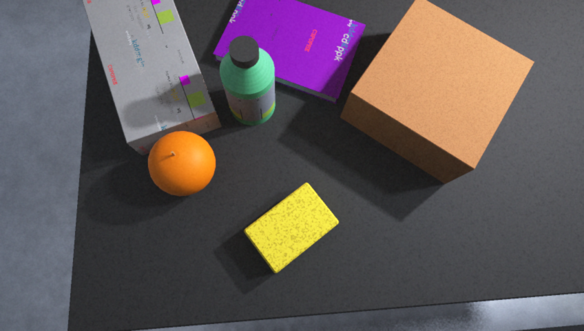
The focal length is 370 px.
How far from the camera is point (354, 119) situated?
0.480 m

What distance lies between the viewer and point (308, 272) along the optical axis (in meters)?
0.446

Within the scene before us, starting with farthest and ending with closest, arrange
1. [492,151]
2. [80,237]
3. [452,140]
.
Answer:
[492,151]
[80,237]
[452,140]

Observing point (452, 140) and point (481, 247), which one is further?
point (481, 247)

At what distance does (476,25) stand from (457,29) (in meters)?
0.121

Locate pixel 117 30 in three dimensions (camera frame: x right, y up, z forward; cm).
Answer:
(-21.8, 16.8, 46.5)

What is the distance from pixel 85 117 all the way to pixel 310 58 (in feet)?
1.004

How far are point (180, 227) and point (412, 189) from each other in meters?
0.295

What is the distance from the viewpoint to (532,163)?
1.618 ft

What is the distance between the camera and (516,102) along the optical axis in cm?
51.6

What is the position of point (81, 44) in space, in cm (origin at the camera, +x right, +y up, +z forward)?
(-75.9, 43.6, 134.6)

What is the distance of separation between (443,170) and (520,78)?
14.0 cm

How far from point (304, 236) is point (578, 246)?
1.140ft

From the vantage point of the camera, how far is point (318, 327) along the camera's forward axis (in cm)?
112.3

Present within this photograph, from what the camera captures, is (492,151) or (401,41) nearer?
(401,41)

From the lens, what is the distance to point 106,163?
473 mm

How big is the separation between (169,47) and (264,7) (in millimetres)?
150

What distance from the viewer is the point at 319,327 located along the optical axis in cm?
112.3

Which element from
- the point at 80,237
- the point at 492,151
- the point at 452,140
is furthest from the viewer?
the point at 492,151

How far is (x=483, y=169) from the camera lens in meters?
0.488

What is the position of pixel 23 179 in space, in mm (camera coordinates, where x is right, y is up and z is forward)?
(-870, -46, 1209)

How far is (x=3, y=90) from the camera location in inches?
50.71
